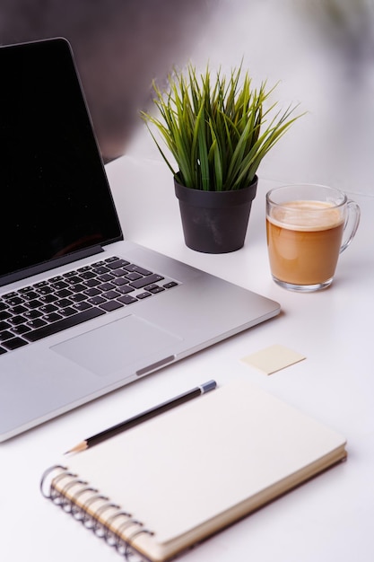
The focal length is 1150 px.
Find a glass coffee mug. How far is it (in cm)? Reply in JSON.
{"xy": [308, 233], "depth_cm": 113.7}
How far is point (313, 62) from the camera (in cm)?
142.8
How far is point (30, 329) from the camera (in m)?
1.074
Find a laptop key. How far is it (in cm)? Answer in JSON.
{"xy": [64, 324], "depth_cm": 108.4}
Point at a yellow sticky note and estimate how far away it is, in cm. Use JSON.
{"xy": [273, 358], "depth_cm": 104.8}
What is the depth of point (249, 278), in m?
1.212
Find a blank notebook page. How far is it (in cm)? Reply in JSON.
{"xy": [203, 457], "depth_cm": 89.4}
